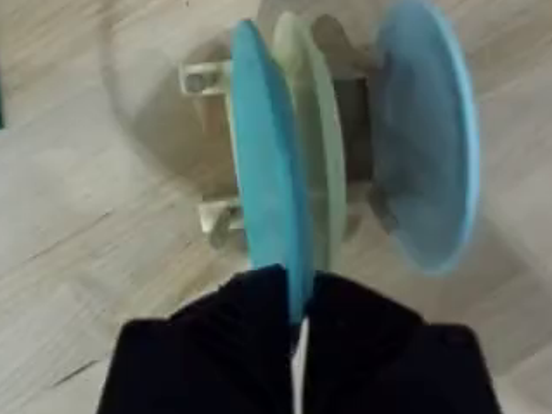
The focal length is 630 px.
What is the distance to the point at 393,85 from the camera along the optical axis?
0.278 metres

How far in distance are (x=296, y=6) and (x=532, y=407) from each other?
262 mm

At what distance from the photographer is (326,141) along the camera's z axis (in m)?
0.220

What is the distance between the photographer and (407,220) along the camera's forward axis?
0.281m

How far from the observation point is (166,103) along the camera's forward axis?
0.328 metres

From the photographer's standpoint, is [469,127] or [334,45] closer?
[469,127]

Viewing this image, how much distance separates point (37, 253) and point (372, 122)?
0.625 feet

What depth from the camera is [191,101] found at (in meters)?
0.328

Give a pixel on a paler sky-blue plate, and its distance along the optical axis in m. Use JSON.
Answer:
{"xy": [428, 129], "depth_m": 0.246}

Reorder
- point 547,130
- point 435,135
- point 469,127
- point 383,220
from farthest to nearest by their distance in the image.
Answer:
1. point 547,130
2. point 383,220
3. point 435,135
4. point 469,127

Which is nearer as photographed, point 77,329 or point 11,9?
point 11,9

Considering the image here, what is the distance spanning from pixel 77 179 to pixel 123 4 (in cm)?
9.1

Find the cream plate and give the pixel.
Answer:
(314,129)

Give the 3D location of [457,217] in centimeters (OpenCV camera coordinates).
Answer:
(6.6, 0.4, 22.7)

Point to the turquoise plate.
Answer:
(270, 163)

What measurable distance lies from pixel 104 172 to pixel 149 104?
43mm

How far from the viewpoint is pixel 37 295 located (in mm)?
347

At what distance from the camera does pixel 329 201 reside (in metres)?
0.220

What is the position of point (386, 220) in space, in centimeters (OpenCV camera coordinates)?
(5.3, 0.7, 30.5)

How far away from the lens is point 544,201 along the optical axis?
33.9cm
